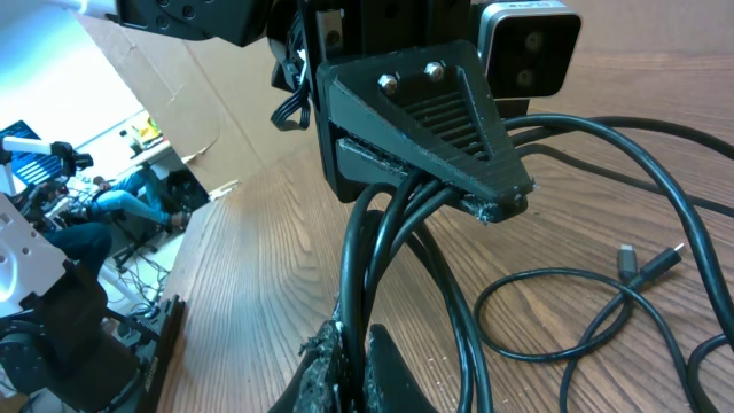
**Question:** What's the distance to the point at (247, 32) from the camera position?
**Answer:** around 206 mm

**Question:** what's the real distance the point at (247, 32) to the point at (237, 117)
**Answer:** around 674 mm

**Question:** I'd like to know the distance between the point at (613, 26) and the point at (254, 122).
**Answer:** around 693 mm

